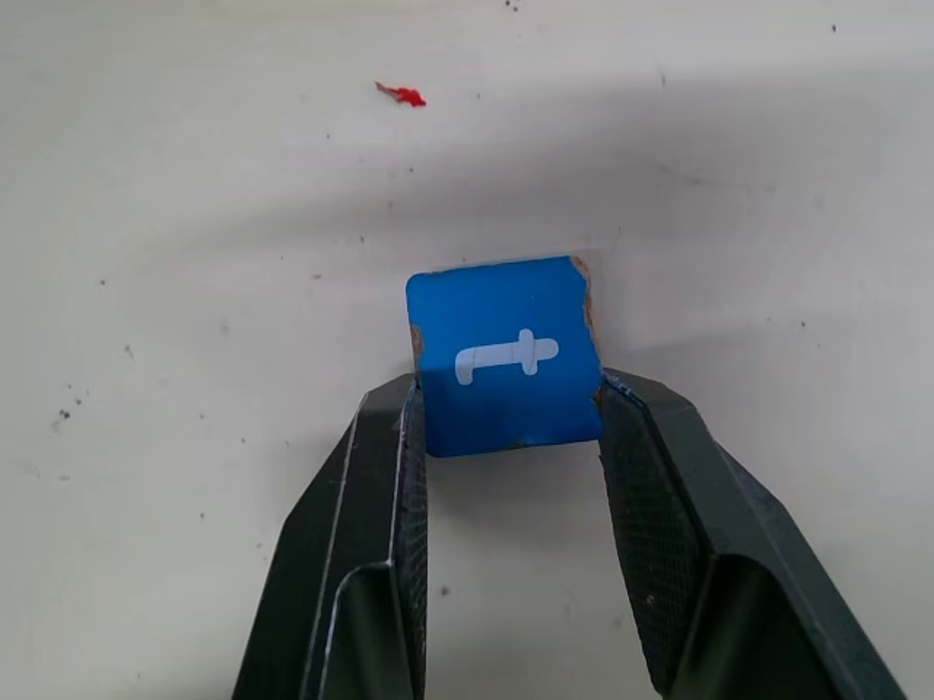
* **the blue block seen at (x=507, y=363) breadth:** 1.2in
